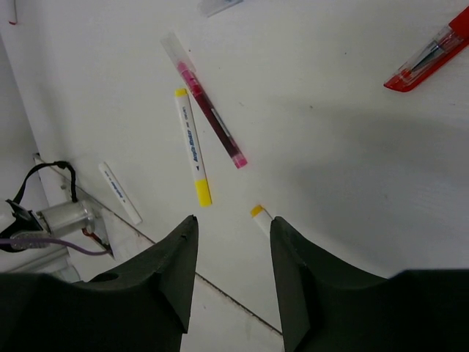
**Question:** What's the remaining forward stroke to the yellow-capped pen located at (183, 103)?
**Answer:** 15.8 centimeters

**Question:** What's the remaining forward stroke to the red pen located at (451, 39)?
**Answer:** 5.5 centimeters

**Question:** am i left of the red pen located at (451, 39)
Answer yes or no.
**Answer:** yes

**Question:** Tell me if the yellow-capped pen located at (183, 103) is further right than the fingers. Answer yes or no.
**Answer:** no

